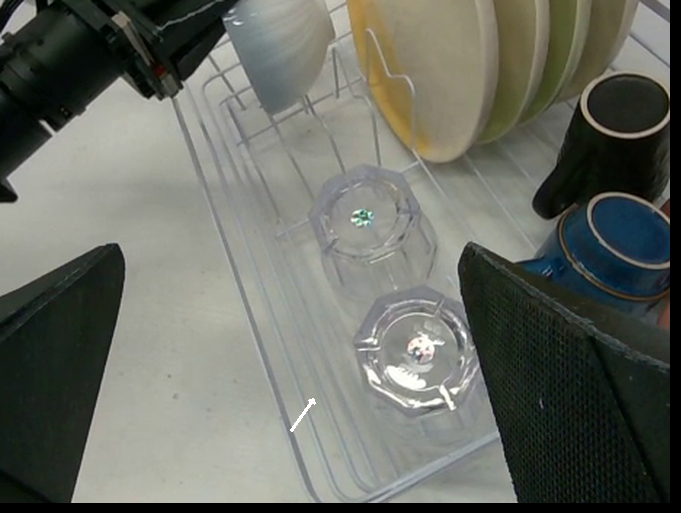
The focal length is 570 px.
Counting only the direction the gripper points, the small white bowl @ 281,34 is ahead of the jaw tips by 20.6 cm.
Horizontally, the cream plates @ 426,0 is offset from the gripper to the right.
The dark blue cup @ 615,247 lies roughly 22.6 cm from the fingertips.
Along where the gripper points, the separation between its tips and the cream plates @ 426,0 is 24.8 cm.
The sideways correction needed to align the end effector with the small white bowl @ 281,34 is 0.6 cm left.
